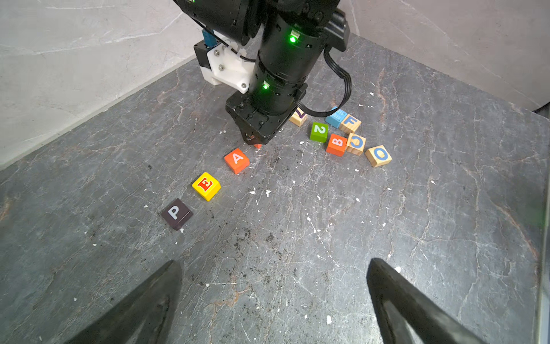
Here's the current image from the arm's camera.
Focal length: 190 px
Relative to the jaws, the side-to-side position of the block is 6.0 cm left.
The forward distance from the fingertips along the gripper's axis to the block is 22.1 cm.
